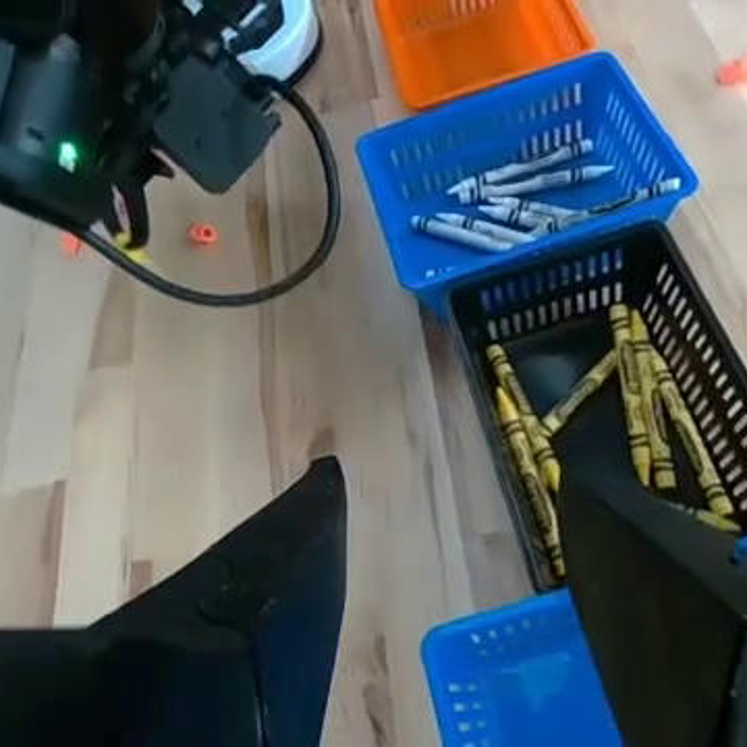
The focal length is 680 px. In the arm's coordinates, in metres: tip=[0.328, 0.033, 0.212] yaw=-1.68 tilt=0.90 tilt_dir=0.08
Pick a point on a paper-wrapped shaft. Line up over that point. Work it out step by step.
Paper-wrapped shaft: at (577, 148)
Going straight down, the gripper lands at: (534, 649)
Error right in the picture ≈ 0.052 m
Error up in the picture ≈ 0.284 m
Picture right, in the arm's axes = (cos(yaw), sin(yaw)) = (cos(-1.68), sin(-1.68)) = (-0.109, -0.994)
Picture up, in the arm's axes = (-sin(yaw), cos(yaw)) = (0.994, -0.109)
Move = error right * picture right + error up * picture up = 0.052 * (-0.109, -0.994) + 0.284 * (0.994, -0.109) = (0.277, -0.083) m
Goal = tip + move = (0.328, 0.033) + (0.277, -0.083) = (0.605, -0.050) m
Distance to move = sqrt(0.277^2 + (-0.083)^2) = 0.289 m
Lined up already (within 0.02 m)? 0.289 >= 0.02, so no
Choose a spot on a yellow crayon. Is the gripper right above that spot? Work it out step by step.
Yellow crayon: at (642, 455)
Going straight down, the gripper lands at: (534, 649)
Error right in the picture ≈ 0.058 m
Error up in the picture ≈ 0.087 m
Picture right, in the arm's axes = (cos(yaw), sin(yaw)) = (cos(-1.68), sin(-1.68)) = (-0.109, -0.994)
Picture up, in the arm's axes = (-sin(yaw), cos(yaw)) = (0.994, -0.109)
Move = error right * picture right + error up * picture up = 0.058 * (-0.109, -0.994) + 0.087 * (0.994, -0.109) = (0.080, -0.067) m
Goal = tip + move = (0.328, 0.033) + (0.080, -0.067) = (0.408, -0.034) m
Distance to move = sqrt(0.080^2 + (-0.067)^2) = 0.104 m
Lined up (within 0.02 m)? 0.104 >= 0.02, so no
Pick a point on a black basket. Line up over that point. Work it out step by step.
Black basket: at (532, 310)
Going straight down, the gripper lands at: (534, 649)
Error right in the picture ≈ 0.014 m
Error up in the picture ≈ 0.165 m
Picture right, in the arm's axes = (cos(yaw), sin(yaw)) = (cos(-1.68), sin(-1.68)) = (-0.109, -0.994)
Picture up, in the arm's axes = (-sin(yaw), cos(yaw)) = (0.994, -0.109)
Move = error right * picture right + error up * picture up = 0.014 * (-0.109, -0.994) + 0.165 * (0.994, -0.109) = (0.162, -0.032) m
Goal = tip + move = (0.328, 0.033) + (0.162, -0.032) = (0.490, 0.001) m
Distance to move = sqrt(0.162^2 + (-0.032)^2) = 0.165 m
Lined up already (within 0.02 m)? 0.165 >= 0.02, so no
